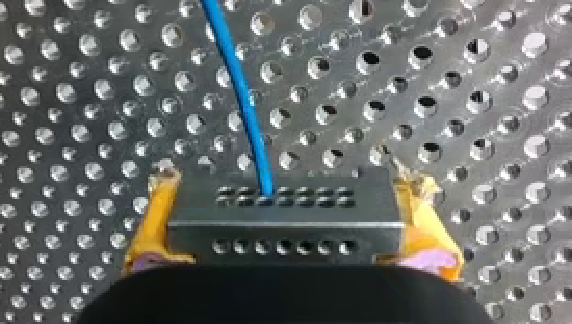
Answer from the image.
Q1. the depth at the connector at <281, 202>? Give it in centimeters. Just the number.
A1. 11.5

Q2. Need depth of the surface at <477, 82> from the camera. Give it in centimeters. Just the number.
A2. 23.6

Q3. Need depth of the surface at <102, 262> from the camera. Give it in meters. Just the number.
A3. 0.335

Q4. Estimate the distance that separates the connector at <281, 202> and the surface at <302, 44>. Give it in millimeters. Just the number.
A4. 145

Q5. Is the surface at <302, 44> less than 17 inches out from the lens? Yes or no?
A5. yes

